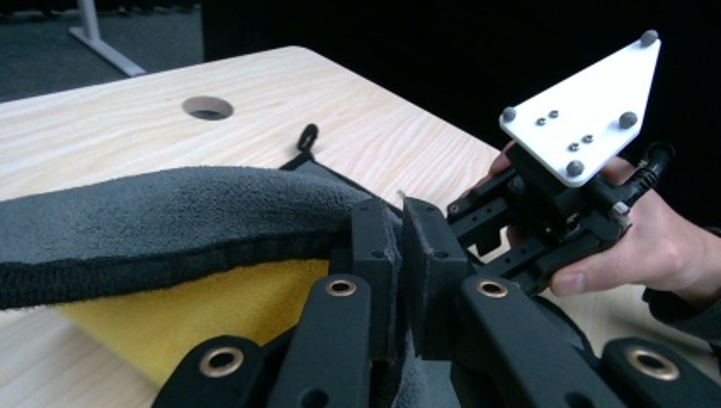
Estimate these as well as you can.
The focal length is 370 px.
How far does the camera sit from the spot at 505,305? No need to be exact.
Somewhere near 7 centimeters.
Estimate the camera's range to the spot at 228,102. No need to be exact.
Looks like 40 centimeters.
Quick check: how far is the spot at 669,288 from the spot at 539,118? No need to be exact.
Around 13 centimeters.
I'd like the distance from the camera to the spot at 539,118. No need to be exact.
About 17 centimeters from the camera.
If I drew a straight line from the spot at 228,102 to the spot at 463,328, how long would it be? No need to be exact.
About 39 centimeters, straight-line.
